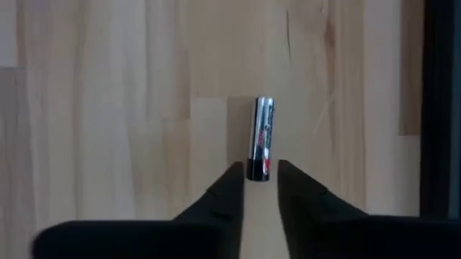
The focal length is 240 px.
The fingertips will meet the lone battery at (x=261, y=138) after a gripper-frame move of 1 cm to the right, 0 cm up and 3 cm forward.
